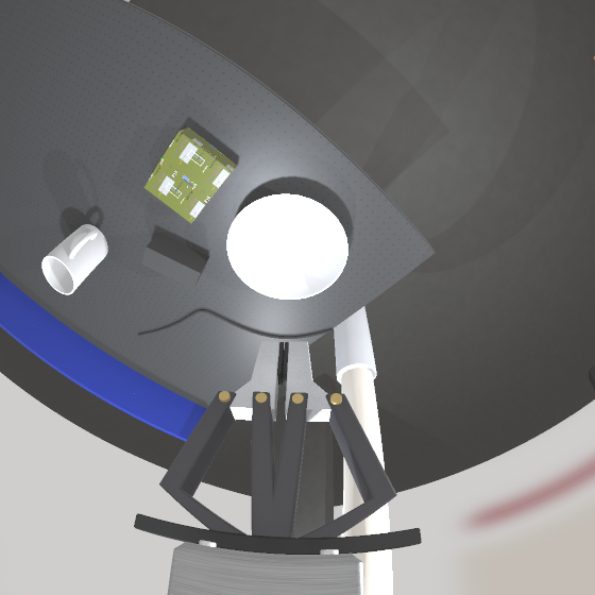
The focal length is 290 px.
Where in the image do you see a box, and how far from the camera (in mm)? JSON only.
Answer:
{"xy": [189, 174], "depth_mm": 337}

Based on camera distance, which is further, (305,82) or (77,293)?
(305,82)

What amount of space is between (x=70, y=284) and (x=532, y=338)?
2.275m

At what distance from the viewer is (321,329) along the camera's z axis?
550mm

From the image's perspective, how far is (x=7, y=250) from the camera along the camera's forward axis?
450mm

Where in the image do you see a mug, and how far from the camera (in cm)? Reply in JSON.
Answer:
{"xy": [73, 259], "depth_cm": 36.1}

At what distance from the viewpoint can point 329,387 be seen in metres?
1.659

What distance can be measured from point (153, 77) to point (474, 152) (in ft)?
3.537

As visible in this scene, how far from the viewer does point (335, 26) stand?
633 millimetres

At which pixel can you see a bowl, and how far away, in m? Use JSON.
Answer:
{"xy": [287, 247], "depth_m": 0.436}

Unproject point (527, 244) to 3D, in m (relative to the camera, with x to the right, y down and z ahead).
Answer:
(1.116, -0.255, 1.075)

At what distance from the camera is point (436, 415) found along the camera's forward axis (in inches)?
81.87

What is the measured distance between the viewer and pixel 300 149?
0.345 metres

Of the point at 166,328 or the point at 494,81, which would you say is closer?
the point at 166,328

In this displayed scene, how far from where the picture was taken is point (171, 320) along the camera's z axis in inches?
21.88

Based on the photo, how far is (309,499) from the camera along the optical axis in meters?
1.175

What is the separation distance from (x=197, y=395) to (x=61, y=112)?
0.739 meters

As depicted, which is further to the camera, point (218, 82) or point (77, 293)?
point (77, 293)

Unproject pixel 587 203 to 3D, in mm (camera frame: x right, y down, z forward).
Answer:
(1465, -476, 876)

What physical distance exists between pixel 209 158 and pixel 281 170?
97mm
